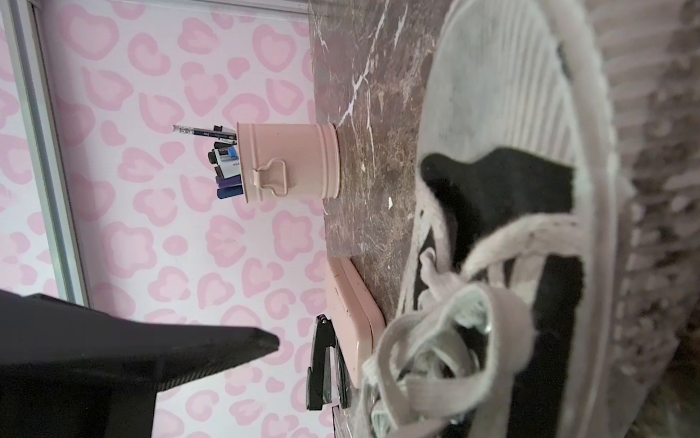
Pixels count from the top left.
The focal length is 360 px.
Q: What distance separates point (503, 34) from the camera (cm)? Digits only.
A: 7.6
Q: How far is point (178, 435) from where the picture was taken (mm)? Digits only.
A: 701
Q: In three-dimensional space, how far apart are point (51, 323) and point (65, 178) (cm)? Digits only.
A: 62.8
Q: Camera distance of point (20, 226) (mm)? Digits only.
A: 645
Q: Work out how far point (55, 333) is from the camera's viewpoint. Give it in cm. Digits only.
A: 11.4
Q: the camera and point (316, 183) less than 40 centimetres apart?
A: no
